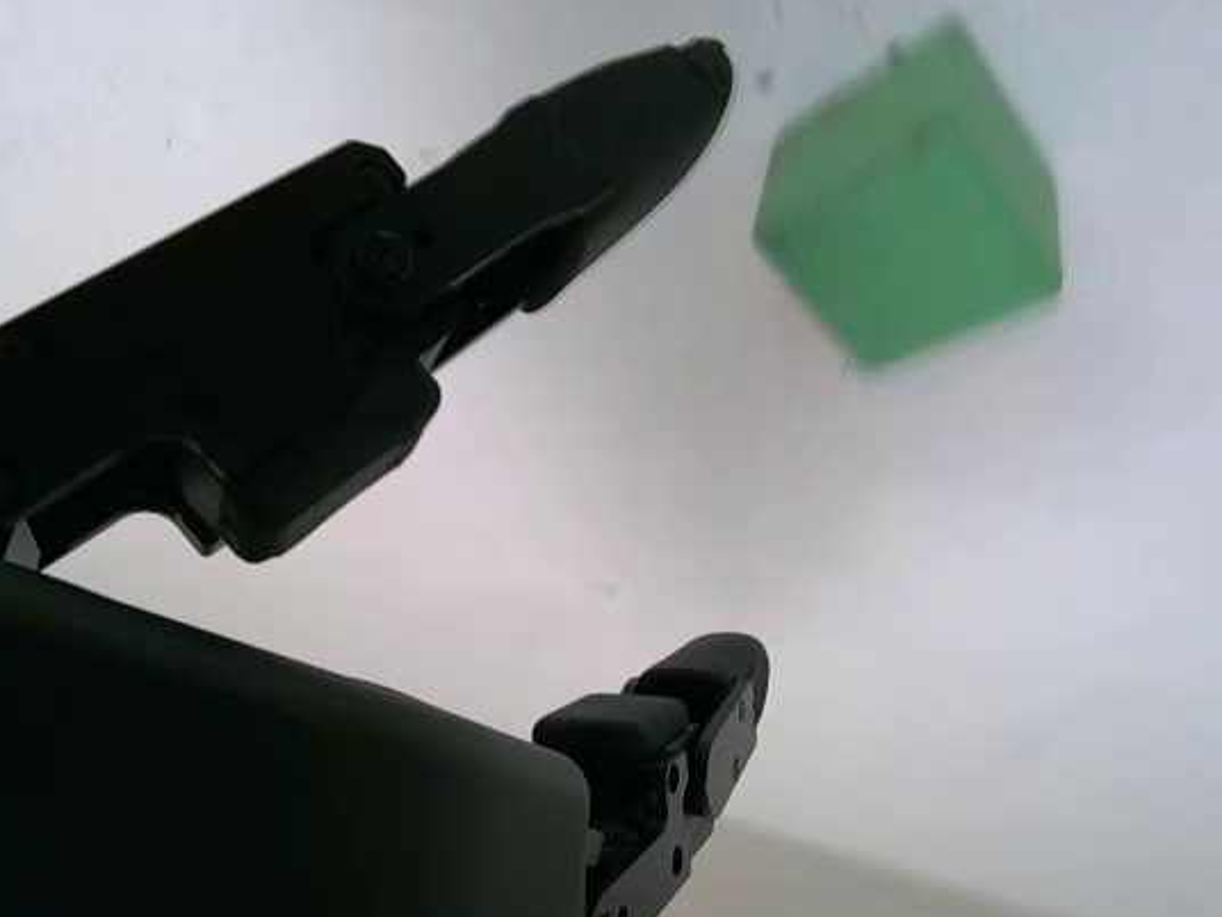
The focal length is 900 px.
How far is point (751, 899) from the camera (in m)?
0.622
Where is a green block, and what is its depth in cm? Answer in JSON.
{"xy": [910, 197], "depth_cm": 18.8}
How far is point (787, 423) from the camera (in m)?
0.317
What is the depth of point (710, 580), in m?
0.411
